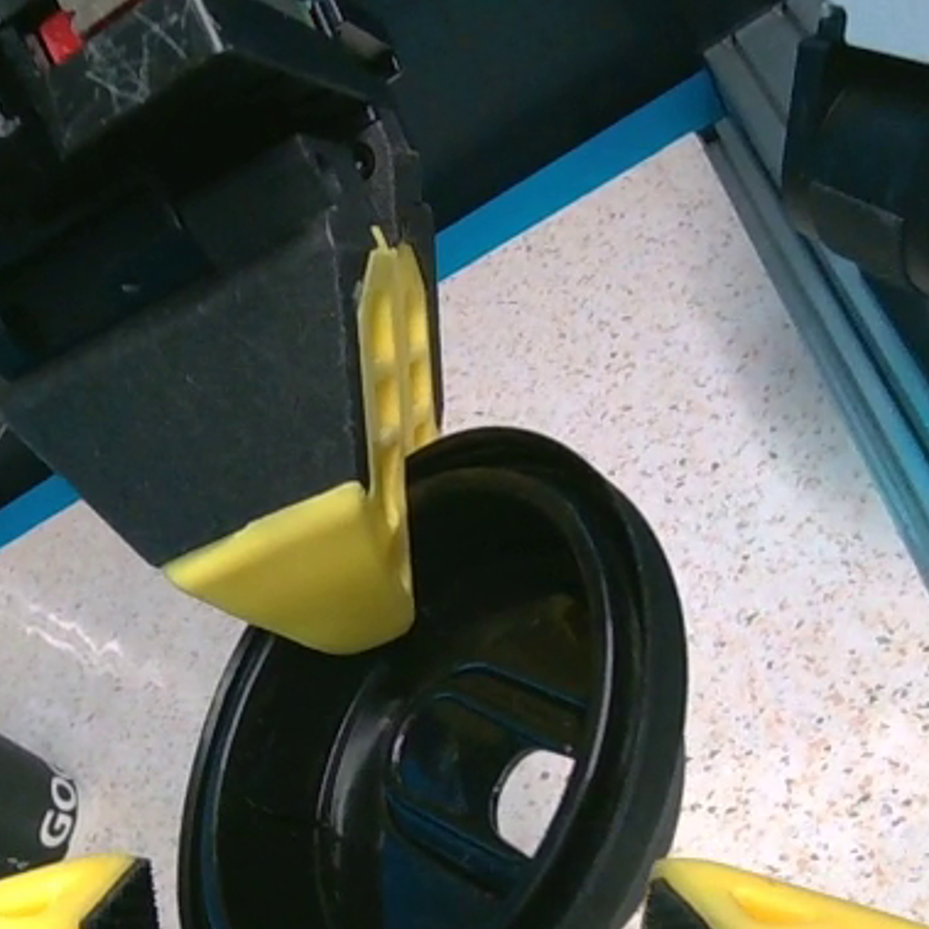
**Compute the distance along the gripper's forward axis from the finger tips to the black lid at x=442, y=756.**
Approx. 55 mm.

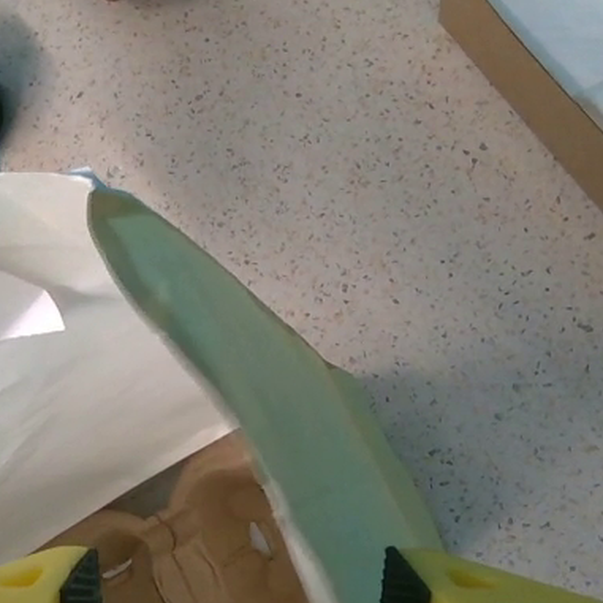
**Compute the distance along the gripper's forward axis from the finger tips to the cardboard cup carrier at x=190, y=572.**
Approx. 156 mm.

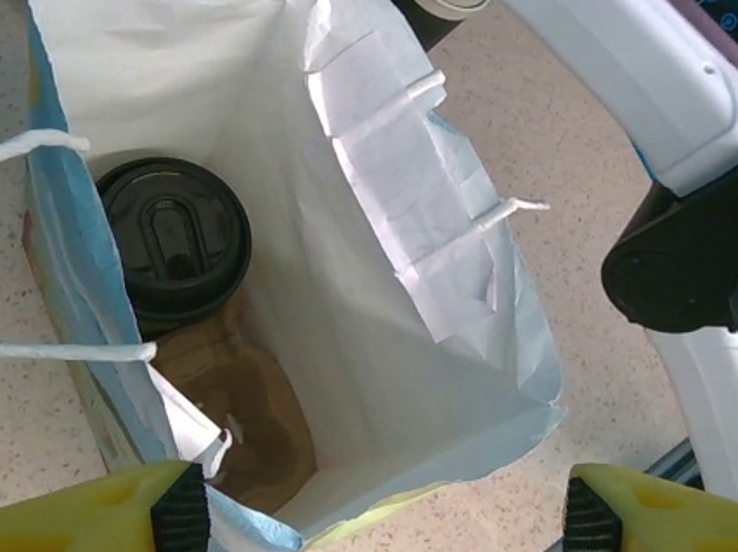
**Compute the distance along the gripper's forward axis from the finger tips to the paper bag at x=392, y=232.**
Approx. 192 mm.

